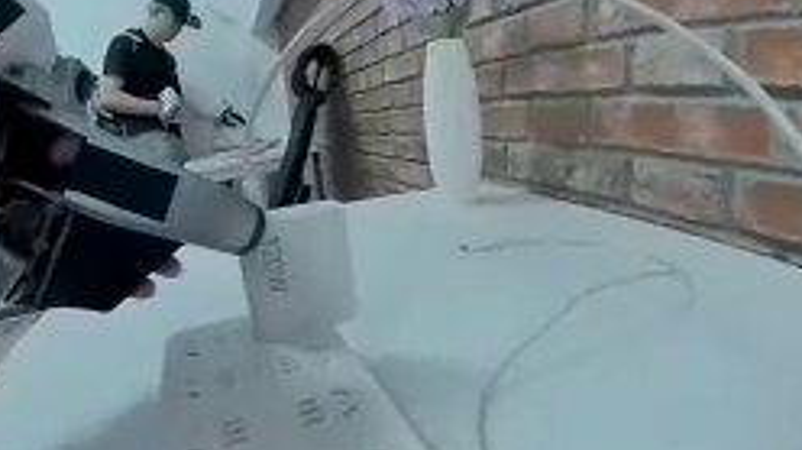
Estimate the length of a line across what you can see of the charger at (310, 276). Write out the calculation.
True span ≈ 5.4 cm
Endpoints: (243, 285), (349, 272)
Apparent span = √((349 - 243)² + (285 - 272)²) = 107 px
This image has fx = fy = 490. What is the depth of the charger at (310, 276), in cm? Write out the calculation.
Distance = focal length · true span / apparent span = 490 · 5.4 / 107 = 24.7 cm
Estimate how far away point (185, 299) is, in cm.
41.6
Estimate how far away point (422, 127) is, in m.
0.999
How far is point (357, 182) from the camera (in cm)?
155.7
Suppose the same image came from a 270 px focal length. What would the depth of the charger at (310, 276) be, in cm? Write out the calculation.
Distance = focal length · true span / apparent span = 270 · 5.4 / 107 = 13.6 cm
